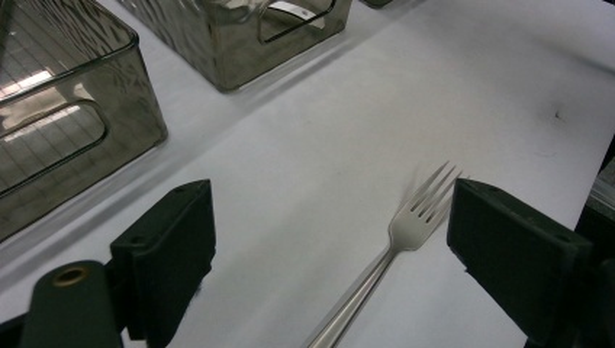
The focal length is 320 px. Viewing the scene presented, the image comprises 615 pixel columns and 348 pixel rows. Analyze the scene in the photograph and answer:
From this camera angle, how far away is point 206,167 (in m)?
0.210

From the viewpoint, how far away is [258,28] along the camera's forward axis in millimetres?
218

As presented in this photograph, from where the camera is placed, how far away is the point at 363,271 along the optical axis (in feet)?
0.607

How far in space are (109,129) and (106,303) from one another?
0.147m

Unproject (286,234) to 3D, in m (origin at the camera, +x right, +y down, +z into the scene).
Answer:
(-0.013, 0.036, 0.192)

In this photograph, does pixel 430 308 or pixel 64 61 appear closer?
pixel 430 308

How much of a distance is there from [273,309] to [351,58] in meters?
0.223

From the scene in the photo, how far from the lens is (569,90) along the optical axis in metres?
0.301

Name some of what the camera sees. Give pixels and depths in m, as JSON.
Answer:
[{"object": "fork", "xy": [377, 267], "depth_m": 0.187}]

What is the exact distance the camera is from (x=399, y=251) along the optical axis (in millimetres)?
194

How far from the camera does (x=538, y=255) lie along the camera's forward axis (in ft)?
0.222

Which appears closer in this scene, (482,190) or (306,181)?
(482,190)

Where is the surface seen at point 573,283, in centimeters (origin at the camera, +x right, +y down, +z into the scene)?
(5.3, 2.2, 6.3)

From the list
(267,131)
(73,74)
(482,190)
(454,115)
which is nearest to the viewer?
(482,190)

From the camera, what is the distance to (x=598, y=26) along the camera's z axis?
0.375 meters

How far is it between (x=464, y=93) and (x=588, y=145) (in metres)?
0.109

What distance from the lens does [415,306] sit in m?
0.178

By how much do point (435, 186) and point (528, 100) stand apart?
149mm
